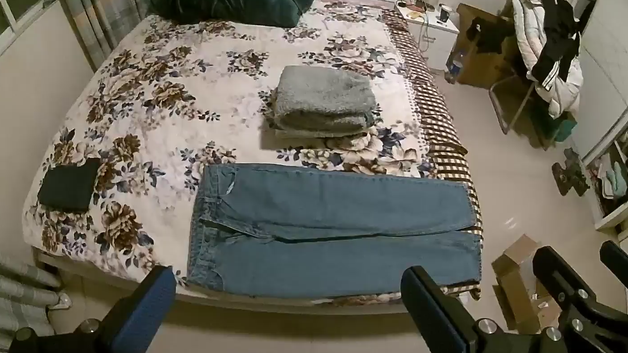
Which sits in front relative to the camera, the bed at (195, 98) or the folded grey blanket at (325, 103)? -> The folded grey blanket, by the look of it.
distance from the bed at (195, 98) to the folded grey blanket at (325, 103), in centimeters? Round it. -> Around 54 centimeters, point to point.
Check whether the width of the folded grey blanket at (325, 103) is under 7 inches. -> No
